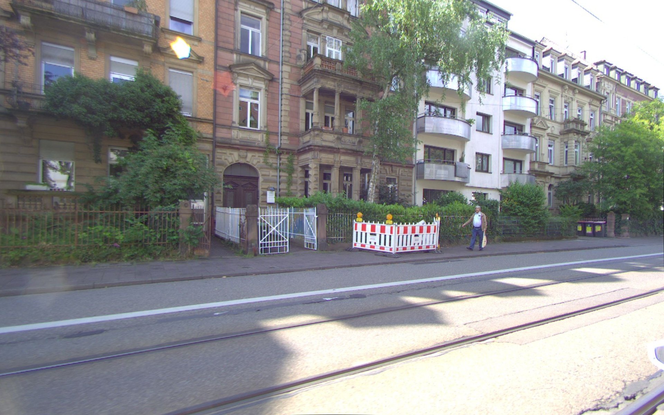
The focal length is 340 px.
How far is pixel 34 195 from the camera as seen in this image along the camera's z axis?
1274cm

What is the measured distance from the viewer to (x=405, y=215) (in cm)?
1427

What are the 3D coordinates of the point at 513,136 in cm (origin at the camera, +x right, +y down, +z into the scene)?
(1378, -541, 2624)

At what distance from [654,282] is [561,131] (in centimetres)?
2898

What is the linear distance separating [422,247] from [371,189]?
14.8ft

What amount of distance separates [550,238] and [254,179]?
667 inches

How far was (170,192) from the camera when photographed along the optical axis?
11.8 m

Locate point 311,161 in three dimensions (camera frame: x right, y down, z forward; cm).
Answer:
(-110, -225, 1650)

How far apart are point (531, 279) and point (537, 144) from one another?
27.1 meters

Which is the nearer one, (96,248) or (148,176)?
(96,248)

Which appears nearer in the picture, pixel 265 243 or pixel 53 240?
pixel 53 240

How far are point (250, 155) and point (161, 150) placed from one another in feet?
18.0

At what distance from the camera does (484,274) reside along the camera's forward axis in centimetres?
822

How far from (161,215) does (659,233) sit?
116ft

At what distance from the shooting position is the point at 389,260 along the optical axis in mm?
10266

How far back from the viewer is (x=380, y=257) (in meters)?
11.0

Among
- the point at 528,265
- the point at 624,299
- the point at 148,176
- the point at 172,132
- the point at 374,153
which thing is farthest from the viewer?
the point at 374,153

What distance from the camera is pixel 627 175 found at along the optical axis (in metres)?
26.3

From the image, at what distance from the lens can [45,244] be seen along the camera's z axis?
832 cm

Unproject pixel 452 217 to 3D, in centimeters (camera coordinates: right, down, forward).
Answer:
(550, 31, 1589)

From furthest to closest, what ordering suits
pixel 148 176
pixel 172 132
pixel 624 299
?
pixel 172 132
pixel 148 176
pixel 624 299

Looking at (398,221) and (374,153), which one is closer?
(398,221)

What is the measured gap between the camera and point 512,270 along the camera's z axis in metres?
8.85
